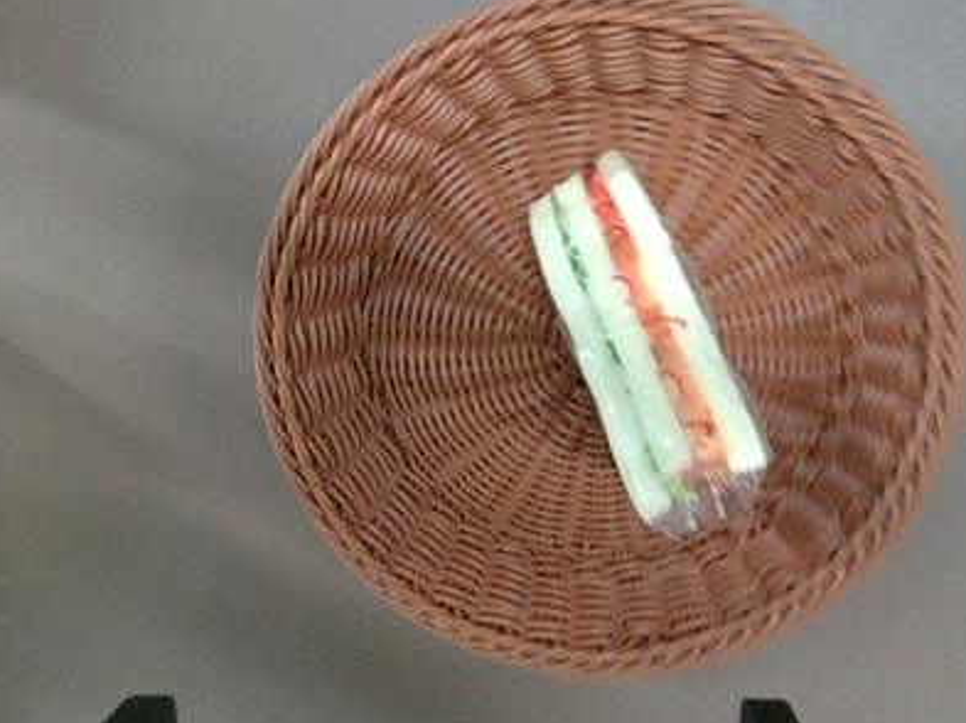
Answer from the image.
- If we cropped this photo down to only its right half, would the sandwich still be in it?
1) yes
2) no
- 1) yes
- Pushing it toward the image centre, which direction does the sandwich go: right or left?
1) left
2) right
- 1) left
